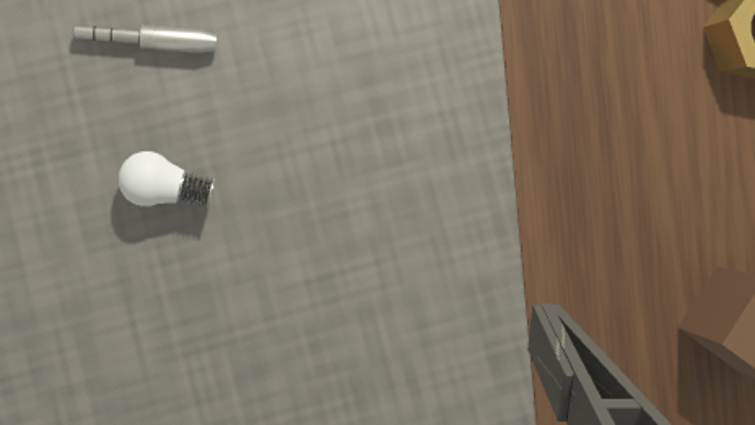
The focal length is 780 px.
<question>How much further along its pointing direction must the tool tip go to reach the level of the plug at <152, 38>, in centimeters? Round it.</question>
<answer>About 20 centimeters</answer>
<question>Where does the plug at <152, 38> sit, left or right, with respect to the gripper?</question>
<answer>Left</answer>
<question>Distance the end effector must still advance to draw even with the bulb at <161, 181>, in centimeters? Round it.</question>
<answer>About 17 centimeters</answer>
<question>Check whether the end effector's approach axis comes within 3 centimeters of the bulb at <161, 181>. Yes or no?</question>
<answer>No</answer>
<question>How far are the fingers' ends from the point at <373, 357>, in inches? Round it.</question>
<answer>About 8 inches</answer>
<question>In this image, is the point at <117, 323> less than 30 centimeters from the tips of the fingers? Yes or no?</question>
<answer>Yes</answer>
